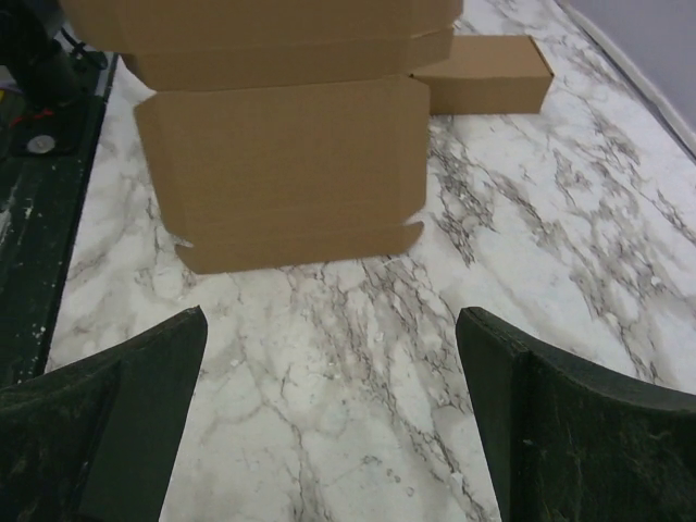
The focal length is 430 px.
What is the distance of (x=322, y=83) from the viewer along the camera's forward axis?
303 mm

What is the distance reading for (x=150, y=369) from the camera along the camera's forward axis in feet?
0.351

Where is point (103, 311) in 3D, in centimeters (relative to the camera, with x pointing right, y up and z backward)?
(-21.7, -4.3, -37.3)

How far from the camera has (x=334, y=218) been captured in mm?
375

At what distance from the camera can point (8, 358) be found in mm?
346

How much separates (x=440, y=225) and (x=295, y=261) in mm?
155

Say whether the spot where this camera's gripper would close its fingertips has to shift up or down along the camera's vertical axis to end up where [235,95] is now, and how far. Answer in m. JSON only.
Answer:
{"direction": "up", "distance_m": 0.136}

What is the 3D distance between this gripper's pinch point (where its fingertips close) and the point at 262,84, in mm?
211

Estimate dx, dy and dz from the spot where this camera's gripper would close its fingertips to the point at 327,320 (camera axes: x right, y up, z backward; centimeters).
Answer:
(-1.3, -3.2, -22.9)

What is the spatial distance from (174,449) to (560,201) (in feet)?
1.522

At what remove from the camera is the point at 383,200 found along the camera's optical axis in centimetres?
37.2

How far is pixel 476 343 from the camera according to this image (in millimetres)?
131

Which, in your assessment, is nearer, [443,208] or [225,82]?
[225,82]

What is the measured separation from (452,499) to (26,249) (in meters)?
0.436

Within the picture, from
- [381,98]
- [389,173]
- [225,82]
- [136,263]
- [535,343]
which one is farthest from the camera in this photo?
[136,263]

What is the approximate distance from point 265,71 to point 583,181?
385 mm

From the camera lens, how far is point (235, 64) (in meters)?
0.281

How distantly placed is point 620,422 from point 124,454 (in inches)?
3.84

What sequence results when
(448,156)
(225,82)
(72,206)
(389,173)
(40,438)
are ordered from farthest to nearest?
(448,156) > (72,206) > (389,173) > (225,82) > (40,438)

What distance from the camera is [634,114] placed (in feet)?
1.852

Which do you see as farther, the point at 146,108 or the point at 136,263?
the point at 136,263

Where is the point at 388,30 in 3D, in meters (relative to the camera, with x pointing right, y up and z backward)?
(0.025, 0.151, -0.277)

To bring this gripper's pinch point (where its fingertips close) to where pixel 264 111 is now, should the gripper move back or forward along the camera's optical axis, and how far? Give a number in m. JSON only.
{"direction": "forward", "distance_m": 0.159}

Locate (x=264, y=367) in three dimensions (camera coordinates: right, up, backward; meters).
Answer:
(-0.070, -0.085, -0.352)

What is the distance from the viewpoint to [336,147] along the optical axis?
33.5 centimetres

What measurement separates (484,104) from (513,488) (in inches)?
20.48

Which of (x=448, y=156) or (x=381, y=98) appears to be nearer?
(x=381, y=98)
